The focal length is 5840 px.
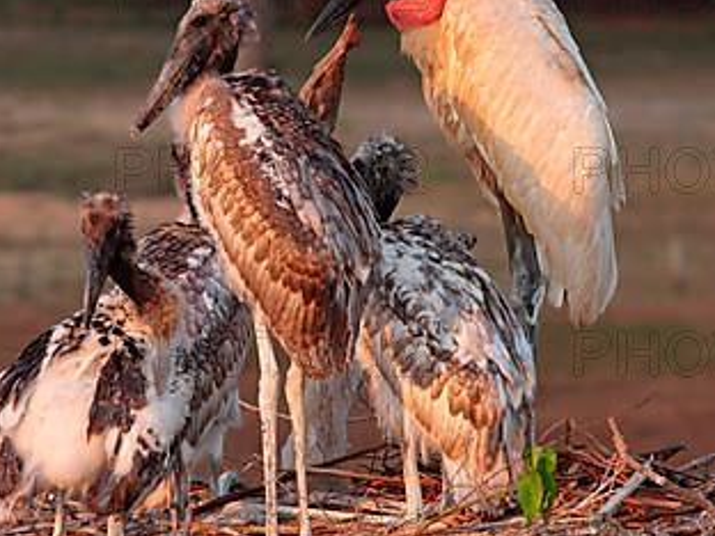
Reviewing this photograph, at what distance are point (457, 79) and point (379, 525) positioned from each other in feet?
9.42

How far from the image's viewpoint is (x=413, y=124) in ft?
242

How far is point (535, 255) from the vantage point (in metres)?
19.1

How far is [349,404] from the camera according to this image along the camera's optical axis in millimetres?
18253

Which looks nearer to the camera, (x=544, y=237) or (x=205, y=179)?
(x=205, y=179)

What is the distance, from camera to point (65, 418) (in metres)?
14.9

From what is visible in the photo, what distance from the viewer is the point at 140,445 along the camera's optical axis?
588 inches

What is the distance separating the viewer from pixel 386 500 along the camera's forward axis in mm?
17239

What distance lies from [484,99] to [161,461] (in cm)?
363

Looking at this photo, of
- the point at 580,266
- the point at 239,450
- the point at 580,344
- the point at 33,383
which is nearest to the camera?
the point at 33,383

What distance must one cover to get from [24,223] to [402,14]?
37.1m

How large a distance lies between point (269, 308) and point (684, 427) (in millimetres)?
22953

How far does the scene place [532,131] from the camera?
59.7 ft

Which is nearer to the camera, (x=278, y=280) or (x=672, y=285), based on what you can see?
(x=278, y=280)

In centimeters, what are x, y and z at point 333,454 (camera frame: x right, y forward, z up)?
(-8, 1830, -59)

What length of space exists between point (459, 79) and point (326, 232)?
136 inches

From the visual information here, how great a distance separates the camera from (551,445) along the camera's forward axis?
16.4 meters

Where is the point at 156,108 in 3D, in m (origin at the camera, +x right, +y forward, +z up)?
(-0.55, 16.06, 0.44)

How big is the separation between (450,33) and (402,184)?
3.16 ft

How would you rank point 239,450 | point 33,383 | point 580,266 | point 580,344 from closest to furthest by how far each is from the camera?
point 33,383
point 580,266
point 239,450
point 580,344

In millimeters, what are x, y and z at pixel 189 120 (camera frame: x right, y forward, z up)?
(-458, 15879, 402)

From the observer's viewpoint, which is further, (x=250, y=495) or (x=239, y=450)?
(x=239, y=450)

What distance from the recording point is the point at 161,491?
16159 mm
